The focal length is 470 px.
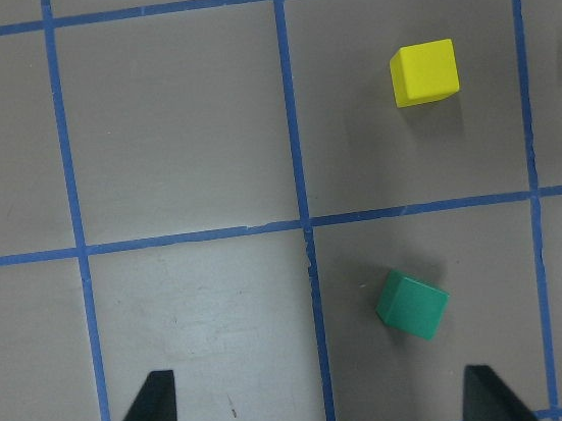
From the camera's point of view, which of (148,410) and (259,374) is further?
(259,374)

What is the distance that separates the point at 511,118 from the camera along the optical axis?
19.53 inches

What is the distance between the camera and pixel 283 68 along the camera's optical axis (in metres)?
0.492

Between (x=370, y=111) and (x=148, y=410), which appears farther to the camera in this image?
(x=370, y=111)

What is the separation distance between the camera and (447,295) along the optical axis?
452 mm

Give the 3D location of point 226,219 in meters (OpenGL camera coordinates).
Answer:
(-0.057, -0.010, -0.500)

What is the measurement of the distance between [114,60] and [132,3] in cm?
6.1

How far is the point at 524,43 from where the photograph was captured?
1.615 ft

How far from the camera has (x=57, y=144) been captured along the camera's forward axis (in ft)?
1.625

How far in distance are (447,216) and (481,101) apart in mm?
126

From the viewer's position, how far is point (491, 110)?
0.496 metres

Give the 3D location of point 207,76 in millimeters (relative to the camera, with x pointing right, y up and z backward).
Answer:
(-77, 139, -492)

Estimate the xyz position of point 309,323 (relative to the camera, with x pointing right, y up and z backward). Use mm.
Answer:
(31, -121, -506)

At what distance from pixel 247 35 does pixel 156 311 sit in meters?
0.306

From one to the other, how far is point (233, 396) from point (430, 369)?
0.215 m

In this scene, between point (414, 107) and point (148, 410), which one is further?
point (414, 107)

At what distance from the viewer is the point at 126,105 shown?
0.493 m

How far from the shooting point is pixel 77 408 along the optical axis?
0.510m

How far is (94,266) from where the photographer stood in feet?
1.647

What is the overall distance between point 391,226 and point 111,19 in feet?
1.191

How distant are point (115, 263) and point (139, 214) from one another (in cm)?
5.8
